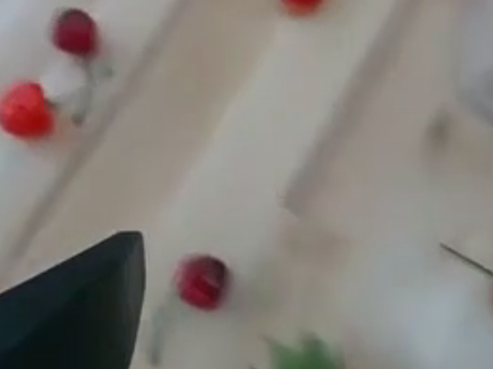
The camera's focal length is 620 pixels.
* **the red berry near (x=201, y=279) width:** 2.0 cm
